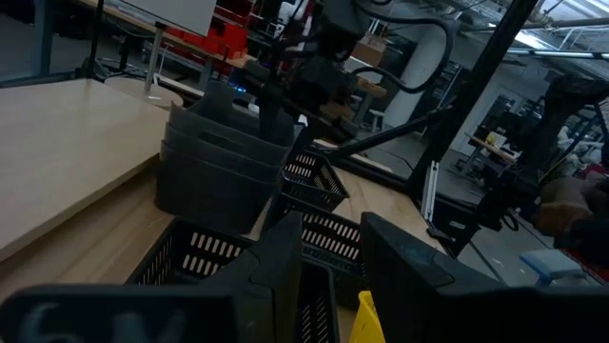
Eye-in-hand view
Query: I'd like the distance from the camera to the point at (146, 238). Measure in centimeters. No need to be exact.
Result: 31
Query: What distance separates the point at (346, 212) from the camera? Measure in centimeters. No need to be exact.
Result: 55
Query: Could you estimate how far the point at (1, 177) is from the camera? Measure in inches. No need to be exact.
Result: 10
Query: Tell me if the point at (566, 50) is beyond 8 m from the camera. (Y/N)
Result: N
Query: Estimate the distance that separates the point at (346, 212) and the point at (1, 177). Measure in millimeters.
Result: 448
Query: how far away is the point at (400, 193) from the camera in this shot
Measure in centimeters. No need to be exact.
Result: 78
